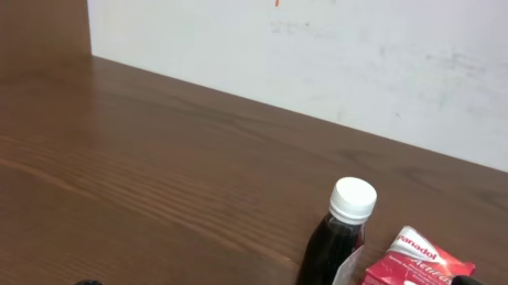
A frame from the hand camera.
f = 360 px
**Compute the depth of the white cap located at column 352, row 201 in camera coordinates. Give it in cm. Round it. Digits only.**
24

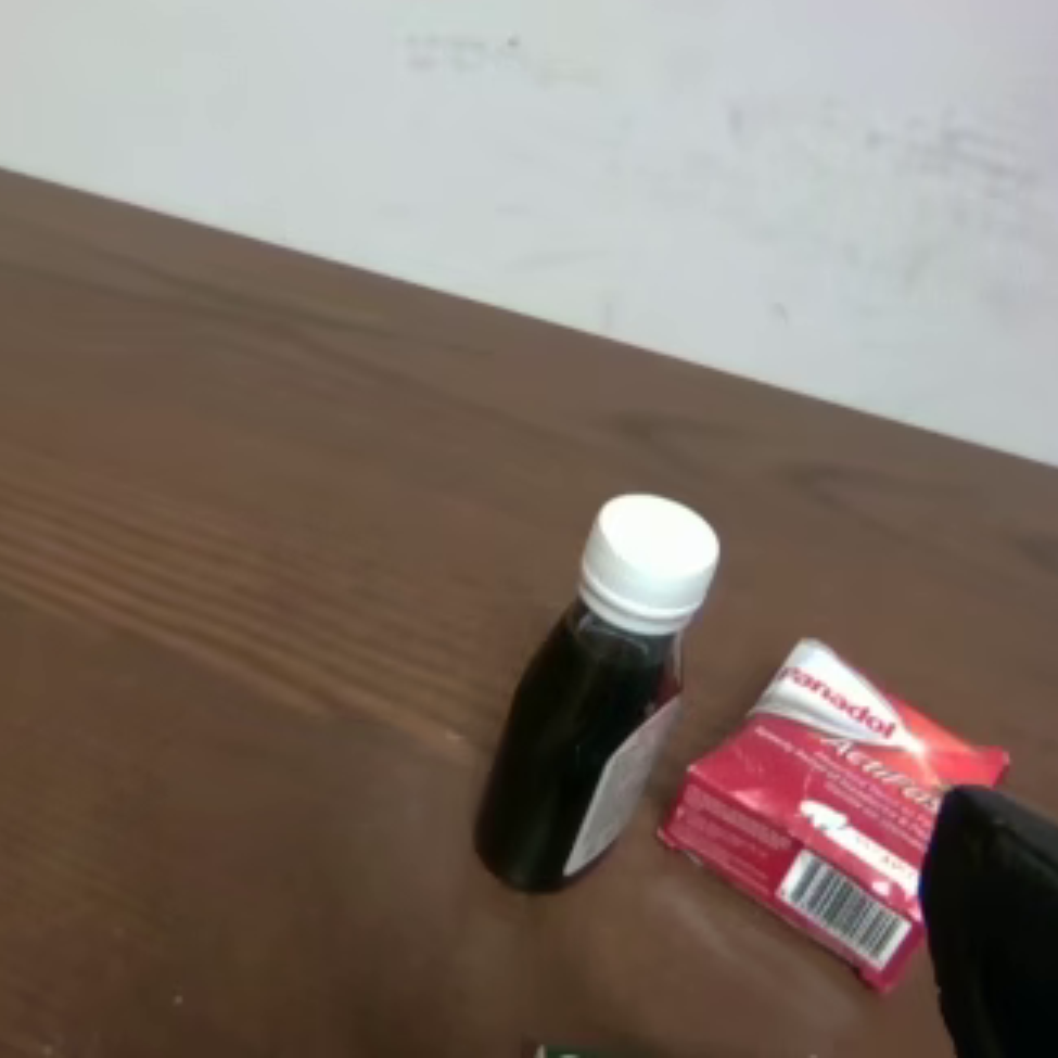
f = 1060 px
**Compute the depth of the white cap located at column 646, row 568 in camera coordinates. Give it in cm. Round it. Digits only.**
24

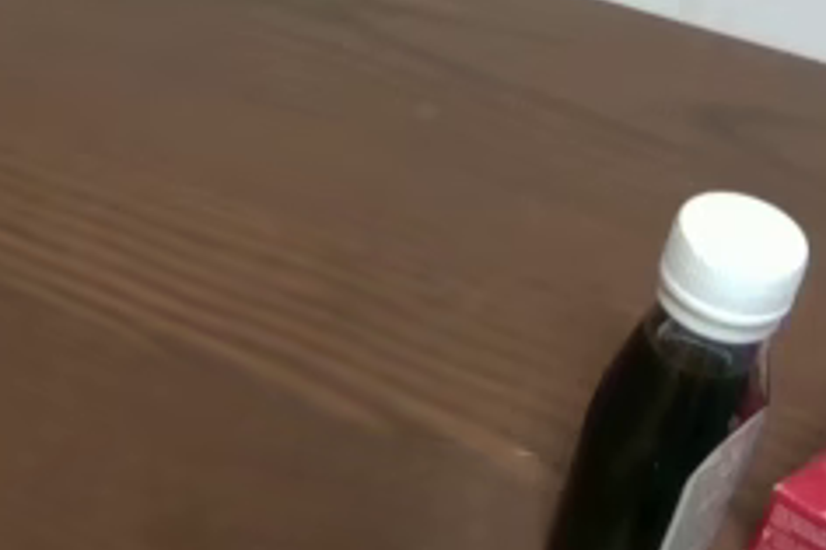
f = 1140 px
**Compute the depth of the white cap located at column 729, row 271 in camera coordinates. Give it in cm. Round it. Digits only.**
24

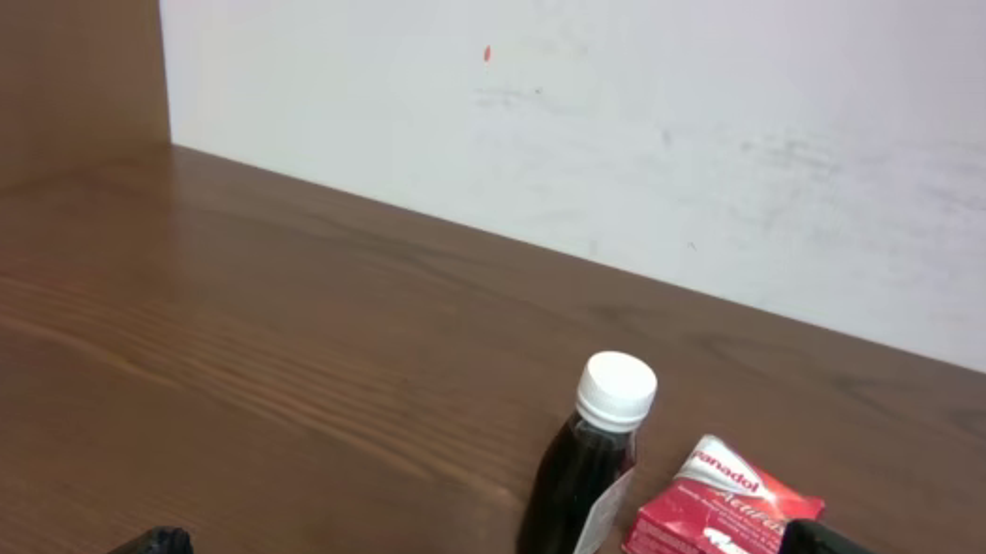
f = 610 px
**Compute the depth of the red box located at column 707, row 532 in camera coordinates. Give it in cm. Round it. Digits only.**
29

